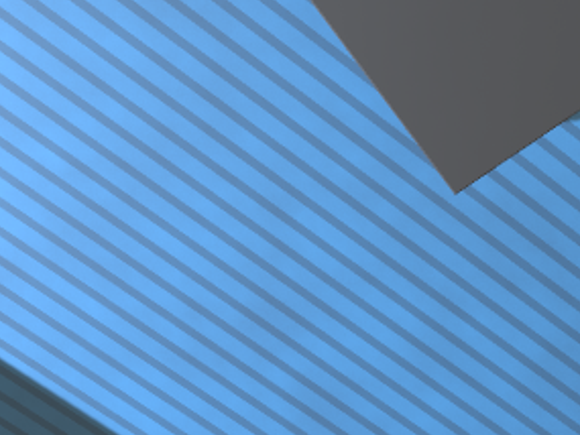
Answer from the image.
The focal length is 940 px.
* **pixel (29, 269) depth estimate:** 512 mm
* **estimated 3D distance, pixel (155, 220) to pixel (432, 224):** 144 mm
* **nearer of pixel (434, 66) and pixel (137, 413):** pixel (434, 66)
